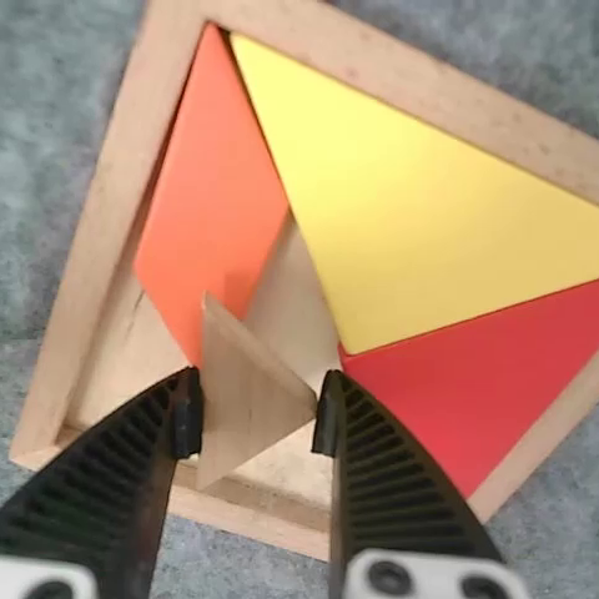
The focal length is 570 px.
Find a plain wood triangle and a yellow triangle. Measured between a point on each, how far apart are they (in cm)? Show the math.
Plain wood triangle: at (257, 399), depth ≈ 11.4 cm
Yellow triangle: at (429, 233), depth ≈ 11.4 cm
Offset in the image plane ≈ 4.8 cm
Depth offset = 11.4 - 11.4 = 0.0 cm
Distance = √(offset in the image plane² + depth offset²) = √(4.8² + 0.0²) = 4.8 cm
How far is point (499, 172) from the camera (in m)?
0.108
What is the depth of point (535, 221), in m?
0.112
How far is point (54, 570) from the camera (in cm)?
7.3
